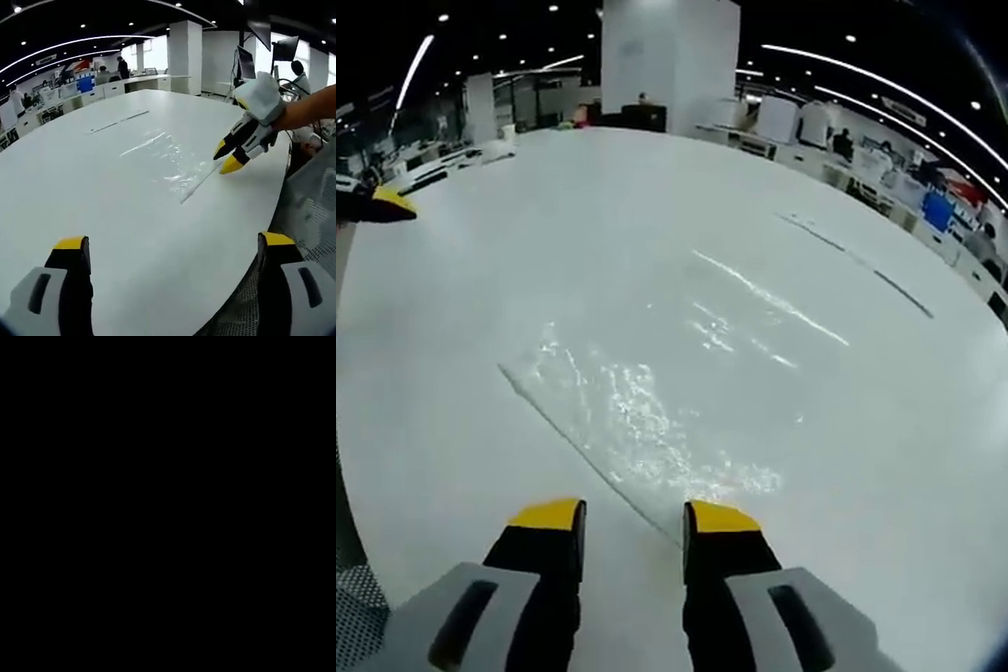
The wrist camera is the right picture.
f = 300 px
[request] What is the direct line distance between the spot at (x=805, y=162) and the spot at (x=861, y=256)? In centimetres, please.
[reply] ~193.0 centimetres
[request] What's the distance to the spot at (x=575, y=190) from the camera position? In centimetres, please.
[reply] ~40.0 centimetres
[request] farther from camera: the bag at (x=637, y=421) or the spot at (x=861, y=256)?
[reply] the spot at (x=861, y=256)
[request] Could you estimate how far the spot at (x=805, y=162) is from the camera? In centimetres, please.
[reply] ~175.3 centimetres
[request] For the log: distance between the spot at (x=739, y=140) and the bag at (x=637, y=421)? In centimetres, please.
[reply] ~335.4 centimetres
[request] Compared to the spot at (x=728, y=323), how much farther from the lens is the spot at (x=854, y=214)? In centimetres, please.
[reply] ~36.0 centimetres
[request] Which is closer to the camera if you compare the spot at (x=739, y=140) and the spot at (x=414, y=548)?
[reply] the spot at (x=414, y=548)
